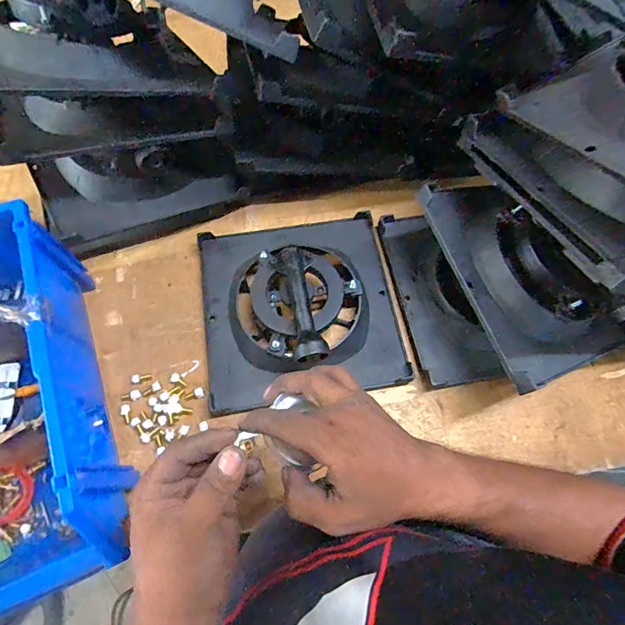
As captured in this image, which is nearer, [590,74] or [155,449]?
[590,74]

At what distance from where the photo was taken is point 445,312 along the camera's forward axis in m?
0.620

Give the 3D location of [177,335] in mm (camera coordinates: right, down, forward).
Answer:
(-217, 36, 630)

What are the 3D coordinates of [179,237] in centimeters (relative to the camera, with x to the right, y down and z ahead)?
(-23.3, -13.2, 68.7)

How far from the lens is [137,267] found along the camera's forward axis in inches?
26.12

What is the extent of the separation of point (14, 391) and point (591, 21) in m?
0.831

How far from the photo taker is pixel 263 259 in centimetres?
60.5

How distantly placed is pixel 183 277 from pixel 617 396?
2.316 ft

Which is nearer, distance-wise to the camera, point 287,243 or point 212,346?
point 212,346

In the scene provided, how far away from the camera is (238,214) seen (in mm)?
711

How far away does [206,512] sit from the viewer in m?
0.240

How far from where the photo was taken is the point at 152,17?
1.730ft

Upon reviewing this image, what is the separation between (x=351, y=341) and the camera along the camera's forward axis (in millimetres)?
615

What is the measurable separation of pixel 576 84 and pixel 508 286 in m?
0.232

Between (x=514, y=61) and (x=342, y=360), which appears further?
(x=342, y=360)

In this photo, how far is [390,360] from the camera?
599 mm

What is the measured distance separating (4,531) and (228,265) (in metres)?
0.461

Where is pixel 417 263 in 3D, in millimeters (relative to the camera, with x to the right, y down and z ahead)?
(174, -81, 649)

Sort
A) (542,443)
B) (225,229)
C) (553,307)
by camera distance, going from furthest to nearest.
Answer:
(225,229)
(542,443)
(553,307)

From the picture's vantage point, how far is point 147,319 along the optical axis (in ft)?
2.085

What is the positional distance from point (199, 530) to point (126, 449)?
1.231 ft

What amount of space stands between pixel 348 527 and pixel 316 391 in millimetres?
93

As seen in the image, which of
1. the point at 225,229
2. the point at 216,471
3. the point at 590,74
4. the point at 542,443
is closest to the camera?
the point at 216,471
